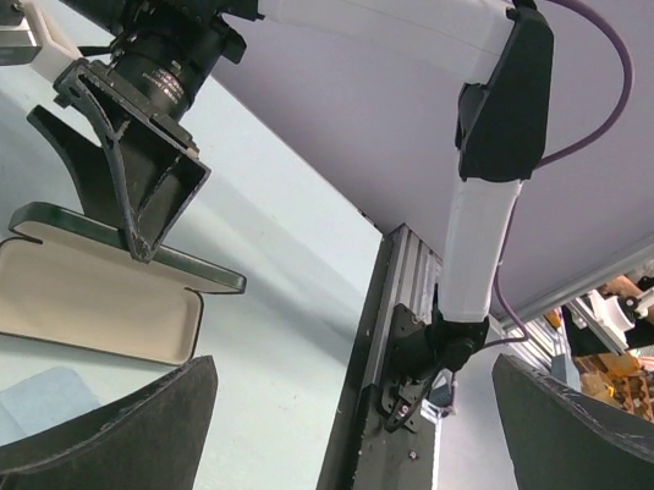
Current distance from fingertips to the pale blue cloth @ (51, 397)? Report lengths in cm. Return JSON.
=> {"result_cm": 31}
